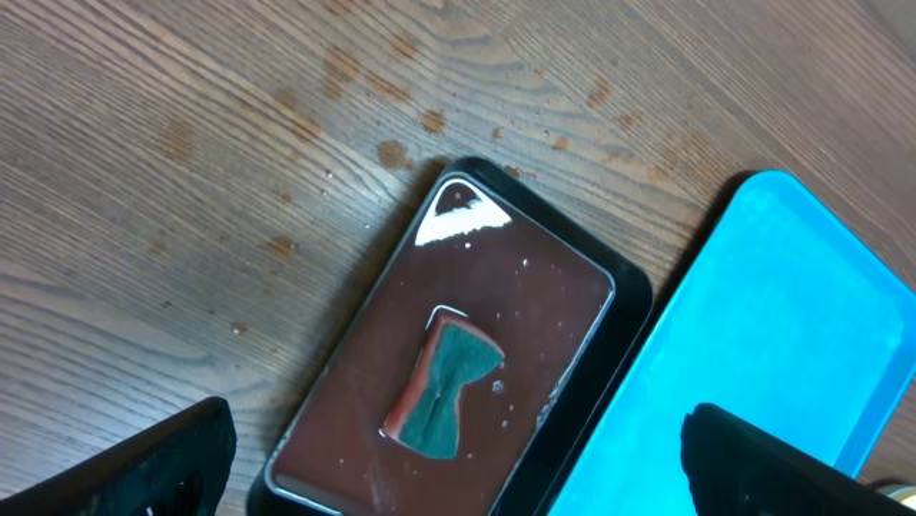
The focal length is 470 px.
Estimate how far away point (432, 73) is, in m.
0.319
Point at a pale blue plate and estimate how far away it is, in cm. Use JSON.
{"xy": [780, 343], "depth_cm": 43.3}
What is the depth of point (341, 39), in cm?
30.0
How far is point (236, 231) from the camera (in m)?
0.294
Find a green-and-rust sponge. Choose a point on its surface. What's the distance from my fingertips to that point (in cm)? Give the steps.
Where the fingertips would meet: at (455, 424), depth ≈ 9.5 cm
Green-and-rust sponge: at (460, 356), depth ≈ 32.0 cm
Forward = object depth - fingertip depth = 32.0 - 9.5 = 22.5 cm
Right of the fingertips ≈ 0.1 cm
Down from the fingertips ≈ 3.3 cm
Total distance = √(forward² + right² + down²) = √(22.5² + 0.1² + 3.3²) = 22.7 cm
